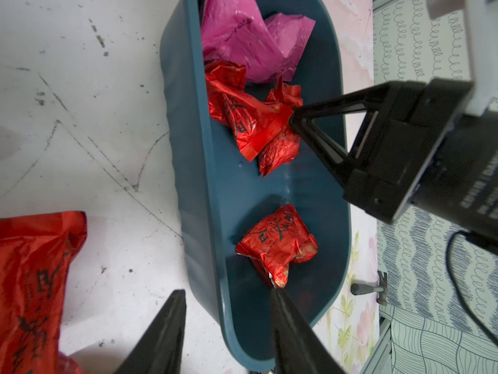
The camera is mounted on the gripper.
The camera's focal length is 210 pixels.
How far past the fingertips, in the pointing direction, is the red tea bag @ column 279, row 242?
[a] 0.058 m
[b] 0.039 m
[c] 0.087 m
[c]
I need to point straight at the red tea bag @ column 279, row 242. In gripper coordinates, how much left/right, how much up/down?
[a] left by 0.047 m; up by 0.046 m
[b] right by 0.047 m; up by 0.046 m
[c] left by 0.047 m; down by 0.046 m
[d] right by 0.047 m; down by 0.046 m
[d]
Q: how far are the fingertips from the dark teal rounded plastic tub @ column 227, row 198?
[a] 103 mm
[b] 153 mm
[a]
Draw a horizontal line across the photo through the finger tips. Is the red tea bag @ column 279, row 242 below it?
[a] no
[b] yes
[a]
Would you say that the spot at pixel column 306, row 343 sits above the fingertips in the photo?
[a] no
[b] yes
[a]
